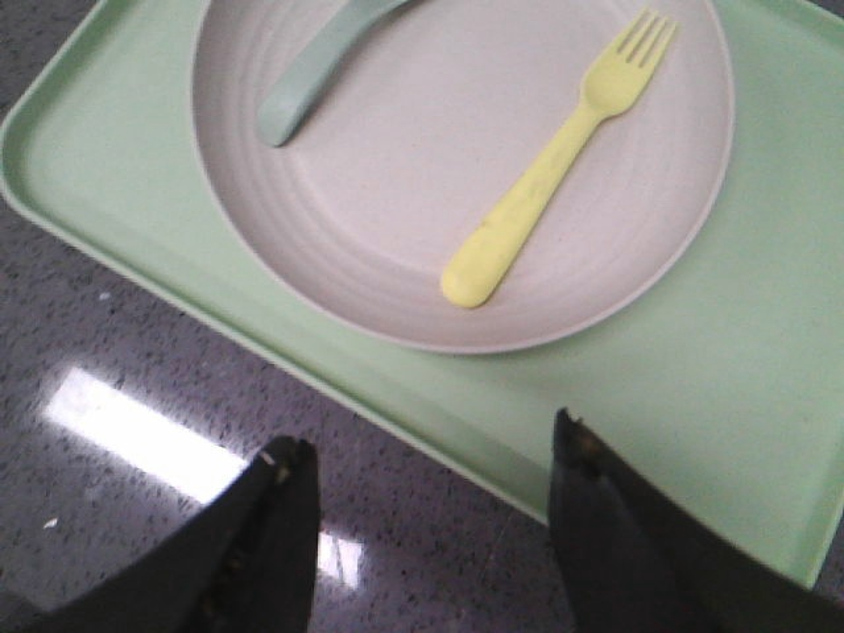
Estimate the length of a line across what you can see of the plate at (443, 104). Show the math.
True size ≈ 20.5 cm
Edges: (207, 176), (723, 176)
Size in pixels = 723 - 207 = 516 px
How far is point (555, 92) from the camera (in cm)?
29.8
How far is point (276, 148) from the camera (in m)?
0.282
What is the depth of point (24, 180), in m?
0.277
